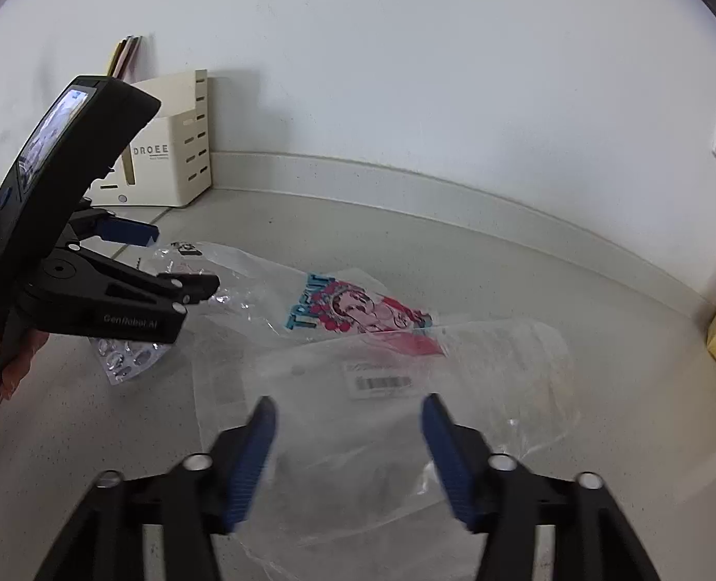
The z-distance from the camera to the point at (x=189, y=494) is six centimetres.
From the viewpoint of this photo, the point at (x=548, y=115) is thirty-five centimetres away.
In camera coordinates, the point at (x=326, y=244) has a depth of thirty-one centimetres.
The range from the camera to the point at (x=200, y=229) is thirty-one centimetres.
The distance from the point at (x=189, y=494) to the point at (x=203, y=90) is forty-six centimetres.
The range from the camera to the point at (x=203, y=90) is thirty-four centimetres.
